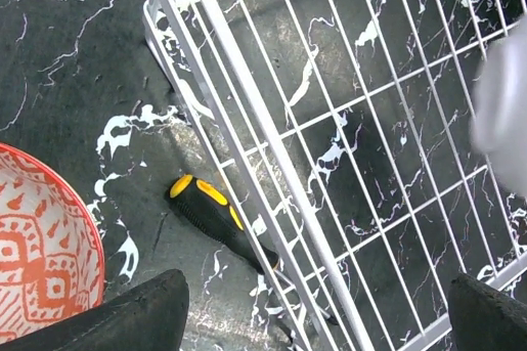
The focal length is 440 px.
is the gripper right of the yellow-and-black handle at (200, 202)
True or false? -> true
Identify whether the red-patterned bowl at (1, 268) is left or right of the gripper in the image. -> left
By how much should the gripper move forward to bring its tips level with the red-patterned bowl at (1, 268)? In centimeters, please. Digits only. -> 4.2
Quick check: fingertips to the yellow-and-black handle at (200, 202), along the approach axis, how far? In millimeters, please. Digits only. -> 99
